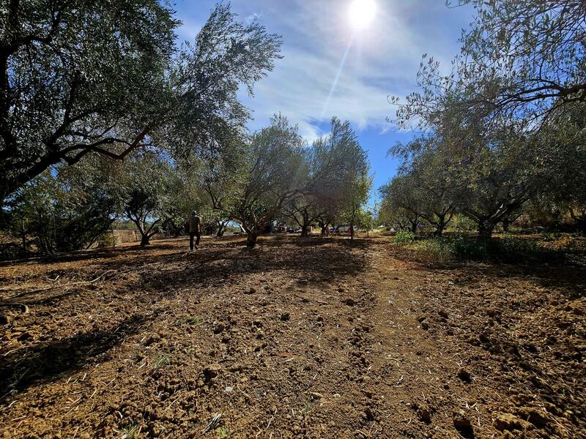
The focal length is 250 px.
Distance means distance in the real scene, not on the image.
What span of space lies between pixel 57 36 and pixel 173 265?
5690mm

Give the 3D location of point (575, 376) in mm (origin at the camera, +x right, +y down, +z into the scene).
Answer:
(2644, 1471, 2303)

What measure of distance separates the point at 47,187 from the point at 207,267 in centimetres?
520

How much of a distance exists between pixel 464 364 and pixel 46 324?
5.14 metres

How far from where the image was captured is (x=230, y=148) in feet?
20.0

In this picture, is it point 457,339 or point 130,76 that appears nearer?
point 457,339

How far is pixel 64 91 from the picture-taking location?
14.6 ft

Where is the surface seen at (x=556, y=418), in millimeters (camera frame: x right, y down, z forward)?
(2058, 1554, 1922)

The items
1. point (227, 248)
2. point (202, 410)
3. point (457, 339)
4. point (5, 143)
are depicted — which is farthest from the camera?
point (227, 248)

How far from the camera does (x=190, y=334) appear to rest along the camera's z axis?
10.3 feet

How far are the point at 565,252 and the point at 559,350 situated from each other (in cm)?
841

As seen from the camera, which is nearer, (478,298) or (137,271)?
(478,298)

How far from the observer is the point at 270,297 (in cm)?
454

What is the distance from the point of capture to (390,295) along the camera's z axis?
476cm

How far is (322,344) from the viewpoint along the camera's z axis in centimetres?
298

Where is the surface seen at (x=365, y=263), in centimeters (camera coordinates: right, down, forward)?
(242, 146, 826)

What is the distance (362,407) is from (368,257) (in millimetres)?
7596

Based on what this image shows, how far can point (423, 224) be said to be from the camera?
40969 mm

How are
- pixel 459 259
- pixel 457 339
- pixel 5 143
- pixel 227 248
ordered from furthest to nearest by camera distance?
pixel 227 248
pixel 459 259
pixel 5 143
pixel 457 339

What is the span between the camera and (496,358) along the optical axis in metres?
2.67

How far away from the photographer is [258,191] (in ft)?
40.9

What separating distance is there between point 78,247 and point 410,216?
31022 millimetres

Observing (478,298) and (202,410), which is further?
(478,298)
